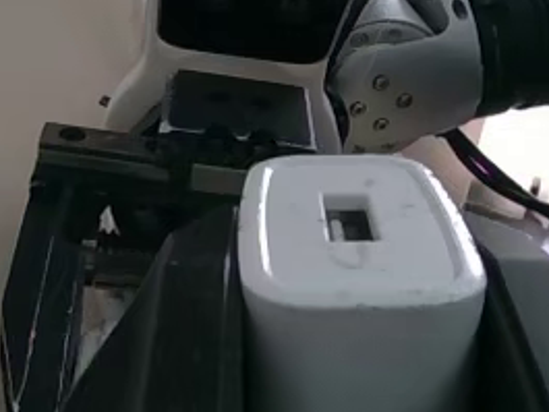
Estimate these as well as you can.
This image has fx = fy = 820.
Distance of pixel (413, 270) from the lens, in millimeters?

75 millimeters

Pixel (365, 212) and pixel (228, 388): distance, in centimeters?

2.9 centimeters

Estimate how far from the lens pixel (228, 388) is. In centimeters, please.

6.5 centimeters

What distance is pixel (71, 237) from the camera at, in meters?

0.175 meters

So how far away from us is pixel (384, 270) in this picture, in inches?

2.9 inches

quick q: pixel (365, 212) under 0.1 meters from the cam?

Yes

